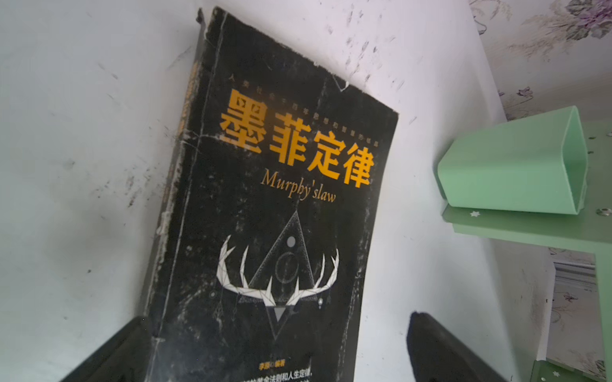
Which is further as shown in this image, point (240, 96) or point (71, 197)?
point (240, 96)

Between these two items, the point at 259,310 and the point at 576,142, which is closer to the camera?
the point at 259,310

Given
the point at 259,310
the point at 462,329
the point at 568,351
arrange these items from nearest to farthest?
the point at 259,310 → the point at 462,329 → the point at 568,351

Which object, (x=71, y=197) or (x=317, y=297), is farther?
(x=317, y=297)

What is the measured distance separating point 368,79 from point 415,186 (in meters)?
0.12

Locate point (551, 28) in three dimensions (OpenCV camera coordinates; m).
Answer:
(0.345, -0.215, 0.400)

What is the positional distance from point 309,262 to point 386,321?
5.02 inches

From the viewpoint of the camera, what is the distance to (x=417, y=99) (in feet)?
0.94

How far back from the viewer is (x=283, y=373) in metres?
0.16

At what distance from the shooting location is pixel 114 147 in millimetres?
112

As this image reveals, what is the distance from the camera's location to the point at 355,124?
0.19m

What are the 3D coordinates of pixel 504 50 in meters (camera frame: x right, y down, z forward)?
(0.307, -0.206, 0.437)

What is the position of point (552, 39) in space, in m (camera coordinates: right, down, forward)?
(0.354, -0.206, 0.410)

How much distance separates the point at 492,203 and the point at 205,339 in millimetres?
283

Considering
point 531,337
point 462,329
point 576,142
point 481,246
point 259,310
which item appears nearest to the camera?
point 259,310

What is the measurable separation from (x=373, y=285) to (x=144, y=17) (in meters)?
0.24

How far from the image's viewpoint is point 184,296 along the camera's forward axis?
121 millimetres

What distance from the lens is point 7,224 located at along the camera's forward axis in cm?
9.1

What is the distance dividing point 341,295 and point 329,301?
0.42 inches

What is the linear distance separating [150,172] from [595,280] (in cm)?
103.5

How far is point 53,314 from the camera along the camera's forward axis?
0.329 feet

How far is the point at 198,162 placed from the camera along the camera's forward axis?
0.408 feet

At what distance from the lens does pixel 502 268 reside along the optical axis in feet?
1.54
